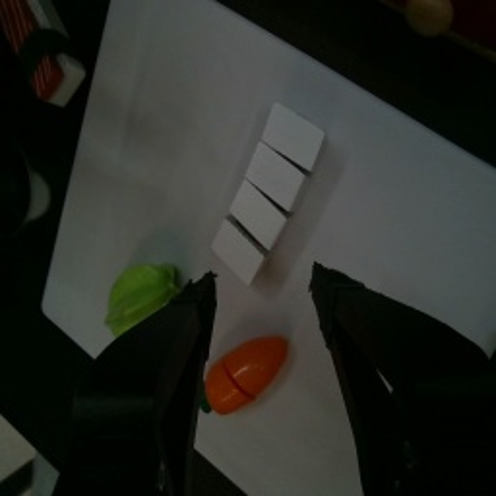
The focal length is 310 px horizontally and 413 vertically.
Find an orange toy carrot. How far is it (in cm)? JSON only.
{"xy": [248, 372], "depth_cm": 23.6}
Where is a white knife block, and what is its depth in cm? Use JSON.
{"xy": [270, 190], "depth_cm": 20.4}
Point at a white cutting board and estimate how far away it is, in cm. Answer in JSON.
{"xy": [409, 214], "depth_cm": 21.5}
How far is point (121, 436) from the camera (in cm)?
7.0
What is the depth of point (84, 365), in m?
0.326
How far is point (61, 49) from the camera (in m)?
0.263
